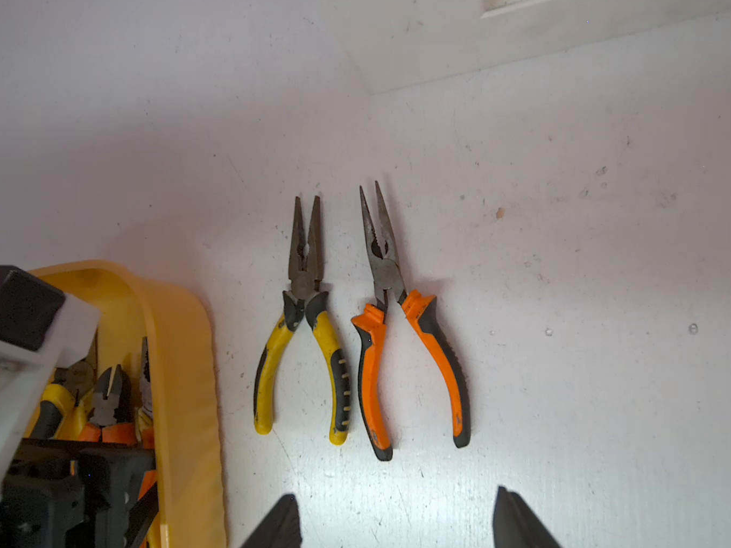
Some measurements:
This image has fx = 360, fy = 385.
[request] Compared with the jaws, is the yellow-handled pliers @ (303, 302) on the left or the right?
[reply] left
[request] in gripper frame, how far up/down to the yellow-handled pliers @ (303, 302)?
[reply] down: 0.025 m
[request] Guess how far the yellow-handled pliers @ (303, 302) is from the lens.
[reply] approximately 0.259 m
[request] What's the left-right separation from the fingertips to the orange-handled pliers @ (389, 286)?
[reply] left: 0.013 m
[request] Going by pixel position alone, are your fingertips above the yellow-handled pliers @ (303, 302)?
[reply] no
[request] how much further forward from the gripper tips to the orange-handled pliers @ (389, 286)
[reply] approximately 0.154 m
